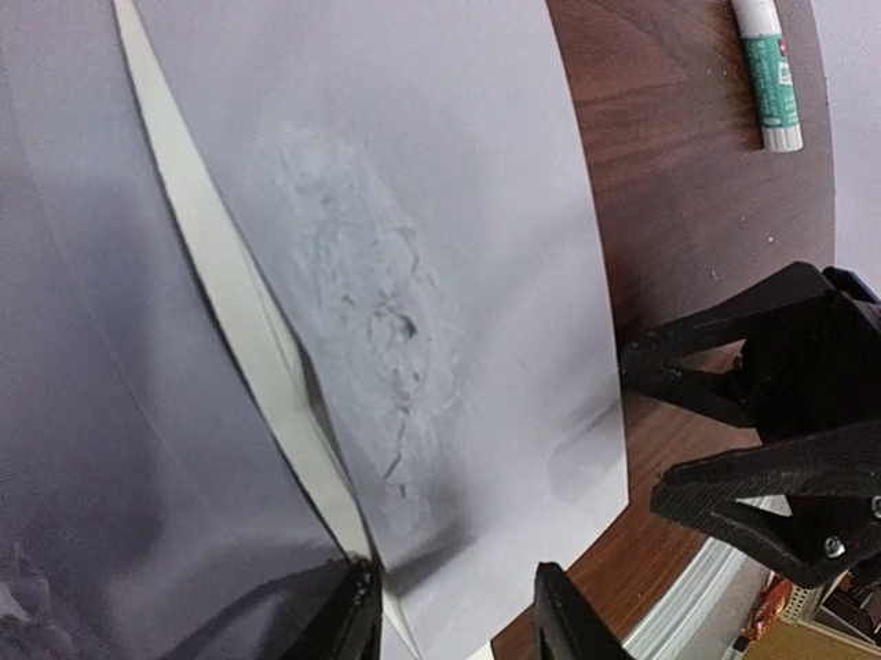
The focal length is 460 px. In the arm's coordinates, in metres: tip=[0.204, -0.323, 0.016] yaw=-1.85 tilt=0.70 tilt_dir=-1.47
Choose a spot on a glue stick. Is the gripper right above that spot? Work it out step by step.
Glue stick: pixel (766, 69)
Where the gripper would land: (433, 564)
Offset right in the image ≈ 0.198 m
Offset up in the image ≈ 0.179 m
Image right, in the arm's axes = (cos(yaw), sin(yaw)) = (cos(-1.85), sin(-1.85)) = (-0.276, -0.961)
Image up, in the arm's axes = (-sin(yaw), cos(yaw)) = (0.961, -0.276)
Move = offset right * image right + offset up * image up = 0.198 * (-0.276, -0.961) + 0.179 * (0.961, -0.276) = (0.117, -0.240) m
New position = tip + move = (0.204, -0.323) + (0.117, -0.240) = (0.321, -0.563) m
Distance to move = sqrt(0.117^2 + (-0.240)^2) = 0.267 m
Lined up (within 0.02 m)? 0.267 >= 0.02, so no
